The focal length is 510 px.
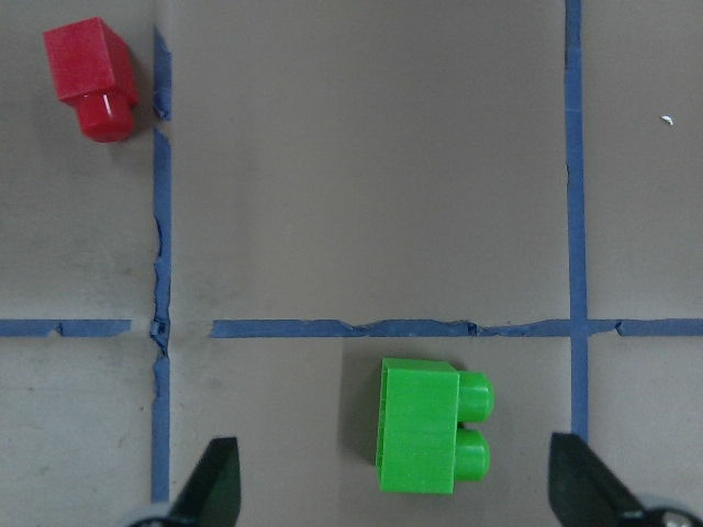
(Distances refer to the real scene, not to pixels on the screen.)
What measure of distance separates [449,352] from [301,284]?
9.4 centimetres

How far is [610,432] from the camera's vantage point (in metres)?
0.297

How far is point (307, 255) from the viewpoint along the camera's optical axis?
0.294 m

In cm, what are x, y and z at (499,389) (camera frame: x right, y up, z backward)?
(8.4, -7.3, -29.6)

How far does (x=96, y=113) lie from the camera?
0.266 meters

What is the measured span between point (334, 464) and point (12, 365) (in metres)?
0.193

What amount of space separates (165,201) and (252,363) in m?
0.106

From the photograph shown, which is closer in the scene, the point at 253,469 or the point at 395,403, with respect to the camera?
the point at 395,403

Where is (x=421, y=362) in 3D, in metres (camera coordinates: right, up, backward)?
(0.038, -0.055, -0.285)

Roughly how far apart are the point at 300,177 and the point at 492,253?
12.0 centimetres

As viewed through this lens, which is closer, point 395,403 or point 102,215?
point 395,403

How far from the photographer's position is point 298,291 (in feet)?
0.965

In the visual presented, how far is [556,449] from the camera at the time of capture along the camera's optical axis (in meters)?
0.140

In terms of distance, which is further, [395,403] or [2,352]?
[2,352]

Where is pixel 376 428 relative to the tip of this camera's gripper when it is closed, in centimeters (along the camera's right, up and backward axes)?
(0.1, -3.8, -13.4)

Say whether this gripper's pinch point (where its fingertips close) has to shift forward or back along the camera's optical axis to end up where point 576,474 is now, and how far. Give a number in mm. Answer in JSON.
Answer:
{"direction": "back", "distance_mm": 33}

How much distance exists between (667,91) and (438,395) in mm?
223

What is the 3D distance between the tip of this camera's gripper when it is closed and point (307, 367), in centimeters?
13.9

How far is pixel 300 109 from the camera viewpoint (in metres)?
0.295

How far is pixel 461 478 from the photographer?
268mm

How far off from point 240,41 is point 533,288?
222 millimetres

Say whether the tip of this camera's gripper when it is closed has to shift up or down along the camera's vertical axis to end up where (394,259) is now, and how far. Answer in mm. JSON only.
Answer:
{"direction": "up", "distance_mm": 60}

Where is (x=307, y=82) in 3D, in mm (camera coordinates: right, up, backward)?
(-27, 104, -295)

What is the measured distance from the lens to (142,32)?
11.55 inches

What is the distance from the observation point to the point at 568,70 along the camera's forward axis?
298 millimetres
